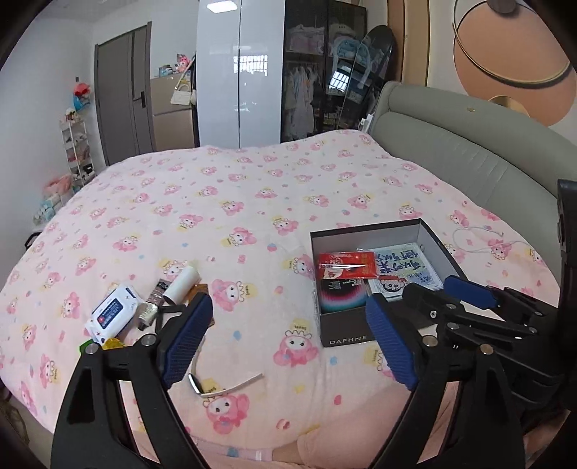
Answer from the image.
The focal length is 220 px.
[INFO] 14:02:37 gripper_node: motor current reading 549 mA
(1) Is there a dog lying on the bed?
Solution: No, there is no dog on the bed.
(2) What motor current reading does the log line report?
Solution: The log line reports a motor current reading of 549 mA.
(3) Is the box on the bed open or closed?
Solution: The box on the bed is open.
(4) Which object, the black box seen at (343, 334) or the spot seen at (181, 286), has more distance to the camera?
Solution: spot seen at (181, 286)
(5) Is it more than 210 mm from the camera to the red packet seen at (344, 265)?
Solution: Yes
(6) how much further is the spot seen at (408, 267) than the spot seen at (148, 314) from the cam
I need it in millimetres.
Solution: 71
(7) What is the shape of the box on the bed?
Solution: Rectangular
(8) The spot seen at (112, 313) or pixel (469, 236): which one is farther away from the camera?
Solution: pixel (469, 236)
